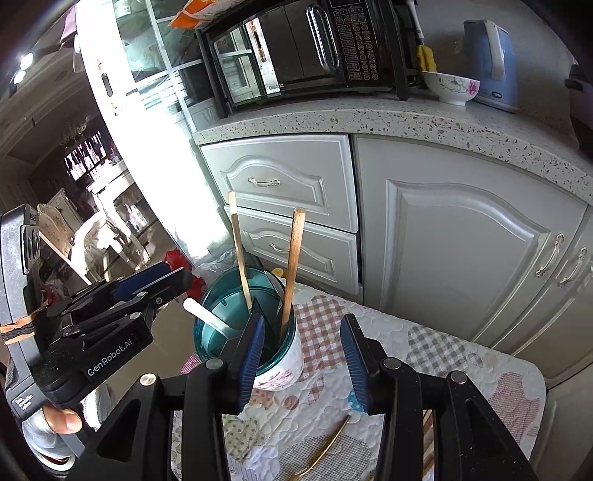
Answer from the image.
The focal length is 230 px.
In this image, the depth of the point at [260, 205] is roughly 61.3 cm.
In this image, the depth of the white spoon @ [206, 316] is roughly 24.9 cm.
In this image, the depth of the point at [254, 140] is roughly 44.2 cm.
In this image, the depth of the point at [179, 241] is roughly 66.3 cm.
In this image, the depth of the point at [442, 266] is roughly 41.3 cm.
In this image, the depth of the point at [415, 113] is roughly 23.4 cm.
